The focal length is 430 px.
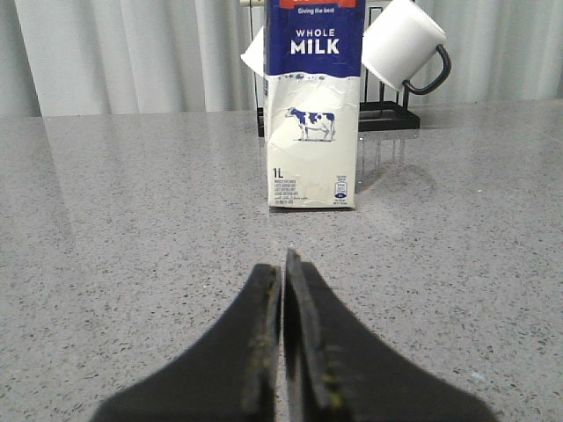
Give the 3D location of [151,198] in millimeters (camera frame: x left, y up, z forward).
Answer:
(123, -6, 407)

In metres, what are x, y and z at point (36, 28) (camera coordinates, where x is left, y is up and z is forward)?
(0.400, 0.265, 0.708)

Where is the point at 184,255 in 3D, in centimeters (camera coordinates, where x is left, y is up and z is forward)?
(7.0, -4.5, 30.7)

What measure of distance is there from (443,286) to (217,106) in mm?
576

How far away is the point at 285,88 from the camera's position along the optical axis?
32.5 cm

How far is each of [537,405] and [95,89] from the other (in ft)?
2.50

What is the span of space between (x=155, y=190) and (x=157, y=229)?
0.291 feet

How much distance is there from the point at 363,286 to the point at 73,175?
1.178ft

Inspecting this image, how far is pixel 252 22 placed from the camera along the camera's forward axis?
2.083ft

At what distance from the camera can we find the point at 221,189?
16.57 inches

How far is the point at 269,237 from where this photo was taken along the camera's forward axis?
0.33 metres

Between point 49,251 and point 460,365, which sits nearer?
point 460,365

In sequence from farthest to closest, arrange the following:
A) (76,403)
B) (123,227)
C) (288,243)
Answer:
(123,227) → (288,243) → (76,403)

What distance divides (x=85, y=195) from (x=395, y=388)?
411mm

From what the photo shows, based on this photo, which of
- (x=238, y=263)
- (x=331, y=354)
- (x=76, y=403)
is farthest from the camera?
(x=238, y=263)

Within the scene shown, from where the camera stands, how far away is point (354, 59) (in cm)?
31.6

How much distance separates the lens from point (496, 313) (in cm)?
23.5

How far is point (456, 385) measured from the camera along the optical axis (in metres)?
0.19

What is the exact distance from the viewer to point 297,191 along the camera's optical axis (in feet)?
1.16

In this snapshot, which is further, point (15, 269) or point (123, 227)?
point (123, 227)

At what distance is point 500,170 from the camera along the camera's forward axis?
0.43m

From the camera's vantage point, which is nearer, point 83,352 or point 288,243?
point 83,352

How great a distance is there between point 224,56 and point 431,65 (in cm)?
35.2
